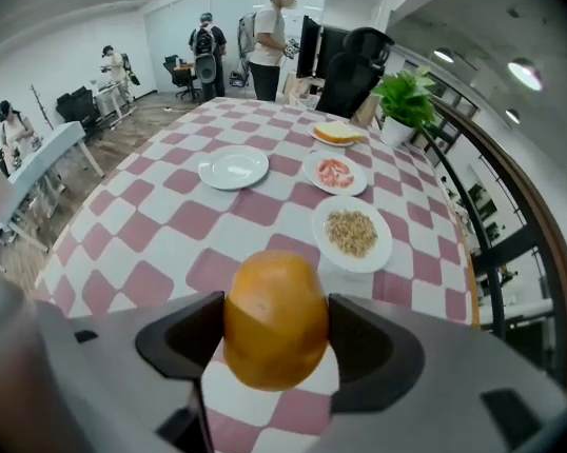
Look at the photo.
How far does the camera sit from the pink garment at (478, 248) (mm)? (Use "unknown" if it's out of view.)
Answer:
unknown
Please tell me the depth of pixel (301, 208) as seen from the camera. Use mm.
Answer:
295 mm
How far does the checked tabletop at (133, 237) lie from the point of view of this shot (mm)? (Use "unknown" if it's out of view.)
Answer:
221 mm
